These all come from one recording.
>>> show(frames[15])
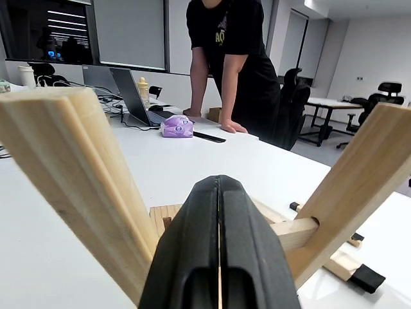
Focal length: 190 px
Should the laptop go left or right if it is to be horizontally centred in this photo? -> right
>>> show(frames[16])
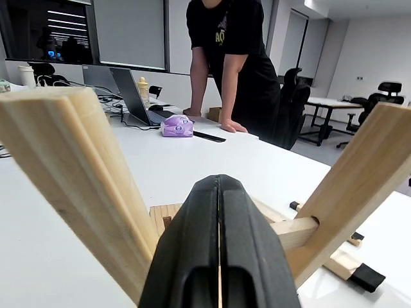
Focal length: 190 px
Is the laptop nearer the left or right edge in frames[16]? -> left
